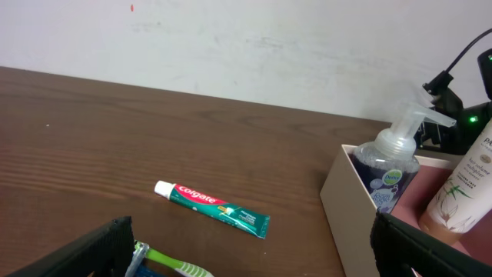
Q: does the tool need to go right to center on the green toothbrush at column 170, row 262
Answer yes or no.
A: No.
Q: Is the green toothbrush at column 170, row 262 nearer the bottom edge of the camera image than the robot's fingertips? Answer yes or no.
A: Yes.
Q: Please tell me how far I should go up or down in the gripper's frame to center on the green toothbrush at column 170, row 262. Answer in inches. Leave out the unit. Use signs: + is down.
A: 5.5
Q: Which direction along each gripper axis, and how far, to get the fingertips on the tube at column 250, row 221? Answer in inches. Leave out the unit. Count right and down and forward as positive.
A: (0.1, 5.8, 6.0)
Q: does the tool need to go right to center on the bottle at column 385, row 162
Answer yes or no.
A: Yes.
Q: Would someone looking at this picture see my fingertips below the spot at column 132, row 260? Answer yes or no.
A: No.
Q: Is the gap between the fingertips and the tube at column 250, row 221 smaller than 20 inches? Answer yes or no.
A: Yes.
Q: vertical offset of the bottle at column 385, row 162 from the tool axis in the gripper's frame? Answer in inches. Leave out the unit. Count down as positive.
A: 3.0
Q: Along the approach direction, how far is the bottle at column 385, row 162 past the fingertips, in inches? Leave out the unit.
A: 6.8
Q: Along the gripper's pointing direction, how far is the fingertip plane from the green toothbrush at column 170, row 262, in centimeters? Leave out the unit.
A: 9.2
